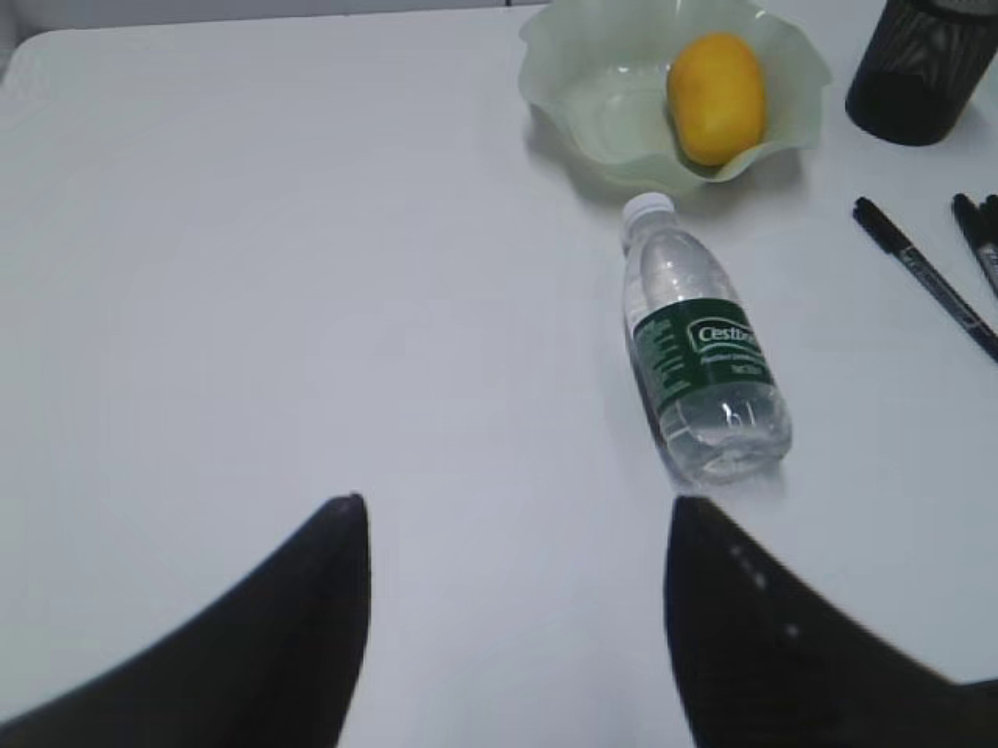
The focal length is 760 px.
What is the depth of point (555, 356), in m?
0.434
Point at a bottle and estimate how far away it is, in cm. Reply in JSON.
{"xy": [714, 398], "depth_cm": 35.6}
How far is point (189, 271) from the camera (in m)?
0.466
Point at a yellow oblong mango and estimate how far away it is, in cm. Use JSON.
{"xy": [714, 92], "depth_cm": 50.5}
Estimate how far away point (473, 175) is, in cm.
52.4
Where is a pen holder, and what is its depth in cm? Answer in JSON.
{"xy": [930, 50], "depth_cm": 50.4}
